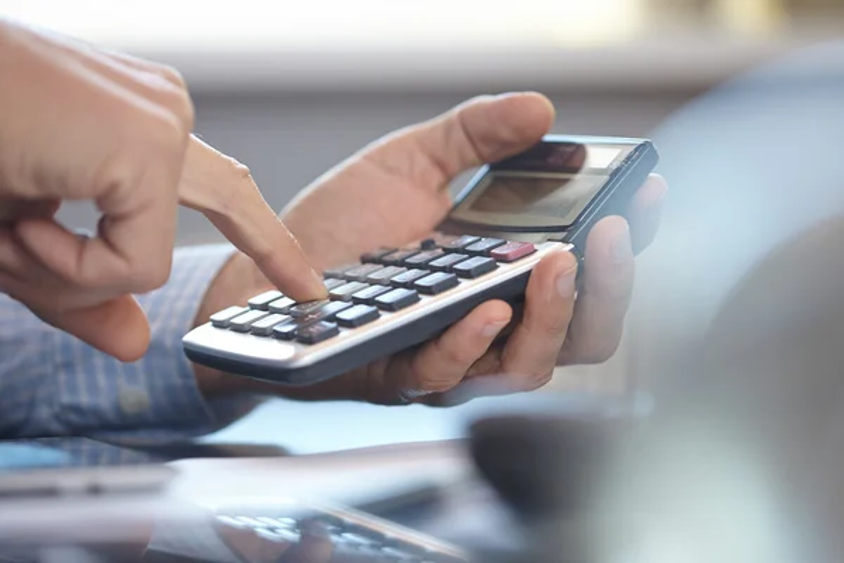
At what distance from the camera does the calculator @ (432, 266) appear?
46.3 centimetres
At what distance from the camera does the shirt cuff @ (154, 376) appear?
54.7 centimetres
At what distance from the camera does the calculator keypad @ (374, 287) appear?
44.9 centimetres
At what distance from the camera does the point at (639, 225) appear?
50.4 centimetres
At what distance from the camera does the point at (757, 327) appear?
38.7 centimetres
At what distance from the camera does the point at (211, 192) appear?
39.5 centimetres
